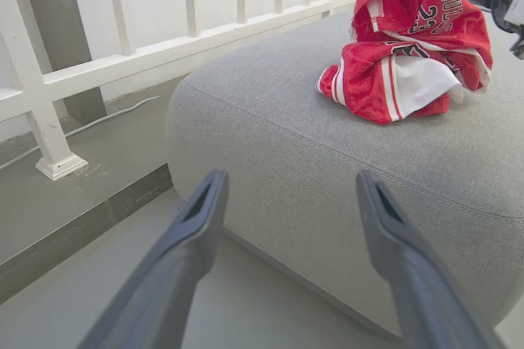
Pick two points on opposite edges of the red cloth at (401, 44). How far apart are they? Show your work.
Physical size: about 18.5 cm
Edges: (352, 23), (488, 81)
Size in pixels = sqrt((488 - 352)^2 + (81 - 23)^2) = 148 px
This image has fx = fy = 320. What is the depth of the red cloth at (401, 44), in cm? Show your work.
Depth = focal length * physical size / size in pixels = 320 * 18.5 / 148 = 40.0 cm
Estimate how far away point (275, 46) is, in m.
0.54
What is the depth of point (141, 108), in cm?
86.0
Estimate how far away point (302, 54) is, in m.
0.51
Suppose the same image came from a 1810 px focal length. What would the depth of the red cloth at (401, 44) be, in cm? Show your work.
Depth = focal length * physical size / size in pixels = 1810 * 18.5 / 148 = 226.2 cm
